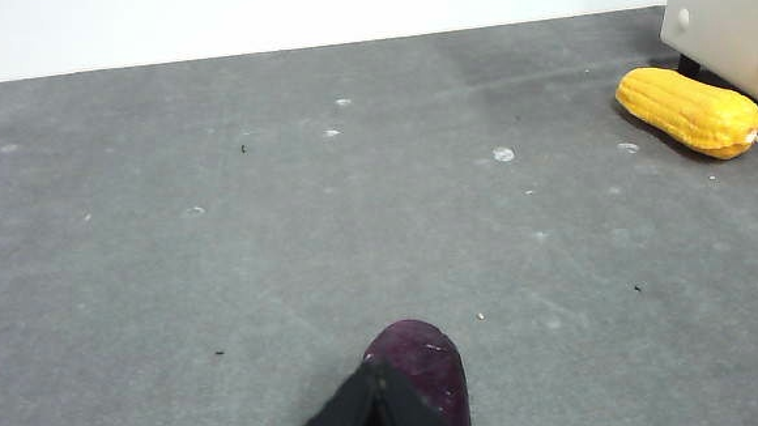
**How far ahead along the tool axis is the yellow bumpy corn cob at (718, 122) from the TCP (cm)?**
29.7 centimeters

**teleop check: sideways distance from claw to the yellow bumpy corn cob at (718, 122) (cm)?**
right by 22.6 centimeters

